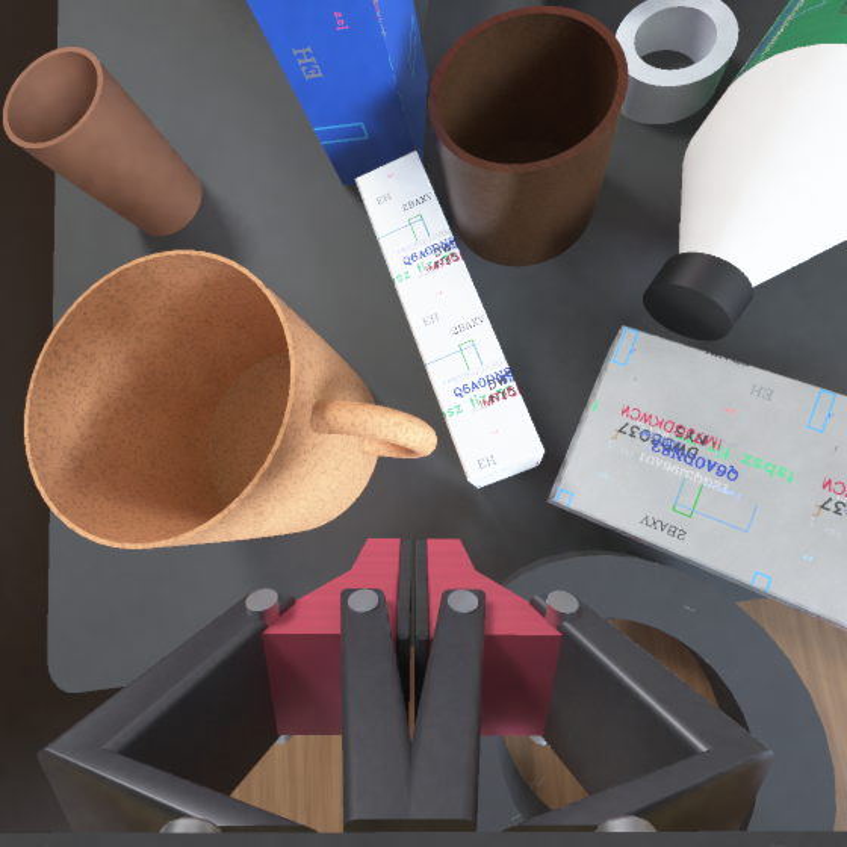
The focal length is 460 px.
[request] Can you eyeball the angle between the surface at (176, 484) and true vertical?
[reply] about 1 degree
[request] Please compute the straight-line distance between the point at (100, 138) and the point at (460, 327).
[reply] about 0.174 metres
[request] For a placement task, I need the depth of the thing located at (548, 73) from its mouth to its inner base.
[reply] about 0.055 metres
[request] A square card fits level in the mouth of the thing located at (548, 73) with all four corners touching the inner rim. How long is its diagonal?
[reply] about 0.060 metres
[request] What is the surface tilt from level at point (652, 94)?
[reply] about 90 degrees
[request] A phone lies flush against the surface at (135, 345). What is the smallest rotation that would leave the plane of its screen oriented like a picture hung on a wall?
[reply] about 0 degrees
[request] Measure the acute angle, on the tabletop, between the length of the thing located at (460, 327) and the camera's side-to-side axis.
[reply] about 70 degrees
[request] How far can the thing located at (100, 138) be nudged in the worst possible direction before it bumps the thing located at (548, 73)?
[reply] about 0.135 metres
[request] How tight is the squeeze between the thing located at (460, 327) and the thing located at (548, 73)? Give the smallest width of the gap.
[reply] about 0.007 metres
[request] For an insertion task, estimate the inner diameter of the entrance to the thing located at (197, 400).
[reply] about 0.084 metres
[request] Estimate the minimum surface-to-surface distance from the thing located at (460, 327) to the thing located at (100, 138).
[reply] about 0.108 metres
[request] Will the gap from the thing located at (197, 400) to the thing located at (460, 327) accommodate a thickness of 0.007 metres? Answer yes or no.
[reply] no
